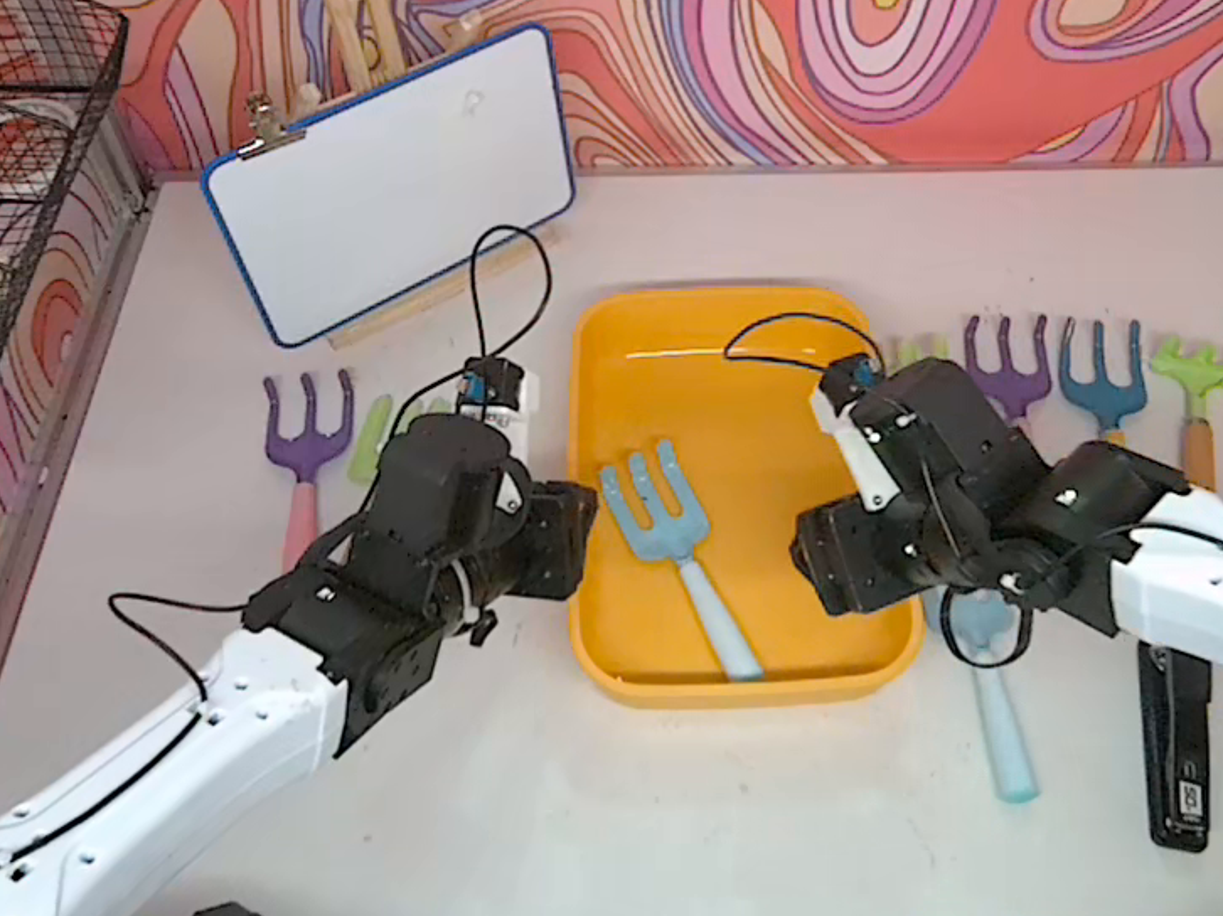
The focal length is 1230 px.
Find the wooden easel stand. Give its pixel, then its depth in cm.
(359, 36), 92.8 cm
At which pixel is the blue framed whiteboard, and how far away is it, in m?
(310, 216), 0.928 m
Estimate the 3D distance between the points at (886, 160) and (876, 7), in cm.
18.3
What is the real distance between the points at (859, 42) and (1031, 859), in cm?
70.2
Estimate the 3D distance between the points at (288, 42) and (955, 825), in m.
0.864
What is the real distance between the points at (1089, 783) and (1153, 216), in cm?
57.8
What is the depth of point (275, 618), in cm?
59.6
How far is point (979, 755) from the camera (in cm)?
86.9
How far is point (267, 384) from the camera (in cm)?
105.0
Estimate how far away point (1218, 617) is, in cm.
52.9
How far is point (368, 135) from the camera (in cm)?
93.4
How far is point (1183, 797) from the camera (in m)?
0.818
